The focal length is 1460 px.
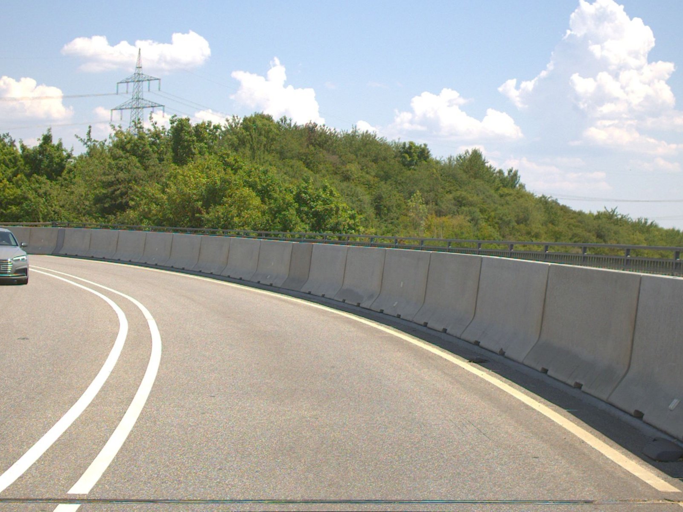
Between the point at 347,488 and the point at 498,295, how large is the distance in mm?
10371

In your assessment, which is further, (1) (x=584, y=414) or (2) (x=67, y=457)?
(1) (x=584, y=414)

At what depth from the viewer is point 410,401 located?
13.5 m

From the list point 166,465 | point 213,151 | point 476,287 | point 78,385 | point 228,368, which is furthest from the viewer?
point 213,151

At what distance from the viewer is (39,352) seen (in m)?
17.9

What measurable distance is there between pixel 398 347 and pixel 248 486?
10731 millimetres

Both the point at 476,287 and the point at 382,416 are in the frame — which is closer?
the point at 382,416

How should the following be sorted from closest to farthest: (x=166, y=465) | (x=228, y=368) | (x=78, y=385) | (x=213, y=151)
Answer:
1. (x=166, y=465)
2. (x=78, y=385)
3. (x=228, y=368)
4. (x=213, y=151)

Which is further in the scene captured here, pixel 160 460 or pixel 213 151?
pixel 213 151

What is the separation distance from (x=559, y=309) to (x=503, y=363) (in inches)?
68.8

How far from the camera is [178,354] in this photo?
17831 millimetres

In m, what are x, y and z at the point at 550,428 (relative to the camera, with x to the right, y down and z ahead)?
(1.69, 1.39, 11.83)

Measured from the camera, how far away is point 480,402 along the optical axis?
13596mm

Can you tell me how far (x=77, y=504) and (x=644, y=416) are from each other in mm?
5170

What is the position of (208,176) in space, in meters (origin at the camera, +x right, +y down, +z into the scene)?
(-5.88, -3.49, 64.94)

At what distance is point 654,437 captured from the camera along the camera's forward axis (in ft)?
36.9

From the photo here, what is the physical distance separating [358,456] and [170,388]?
4253 mm

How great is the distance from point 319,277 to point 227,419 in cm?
2157

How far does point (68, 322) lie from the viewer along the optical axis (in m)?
23.0

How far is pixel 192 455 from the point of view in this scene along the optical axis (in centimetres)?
1014

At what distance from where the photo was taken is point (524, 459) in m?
10.1

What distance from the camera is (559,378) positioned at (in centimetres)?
1493

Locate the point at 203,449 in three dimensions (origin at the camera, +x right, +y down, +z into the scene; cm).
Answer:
(-99, 138, 1051)
